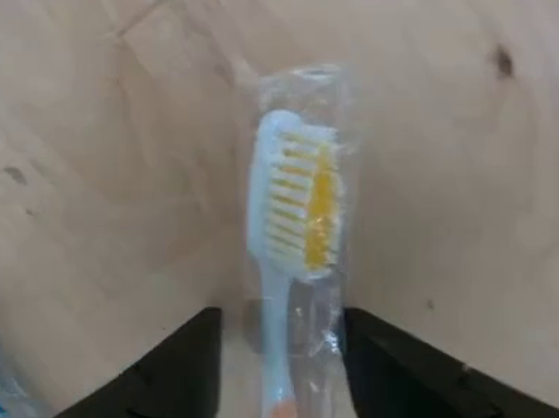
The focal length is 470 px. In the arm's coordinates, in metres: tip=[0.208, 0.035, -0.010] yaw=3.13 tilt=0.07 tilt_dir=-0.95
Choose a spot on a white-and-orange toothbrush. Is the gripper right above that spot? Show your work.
White-and-orange toothbrush: at (296, 230)
Going straight down, the gripper lands at: (282, 324)
Gap right in the picture ≈ 0.001 m
Gap up in the picture ≈ 0.026 m
Picture right, in the arm's axes = (cos(yaw), sin(yaw)) = (cos(3.13), sin(3.13)) = (-1.000, 0.012)
Picture up, in the arm's axes = (-sin(yaw), cos(yaw)) = (-0.012, -1.000)
Move = gap right * picture right + gap up * picture up = 0.001 * (-1.000, 0.012) + 0.026 * (-0.012, -1.000) = (-0.001, -0.026) m
Goal = tip + move = (0.208, 0.035) + (-0.001, -0.026) = (0.207, 0.009) m
Distance to move = sqrt((-0.001)^2 + (-0.026)^2) = 0.026 m
Lined up (within 0.02 m)? 0.026 >= 0.02, so no
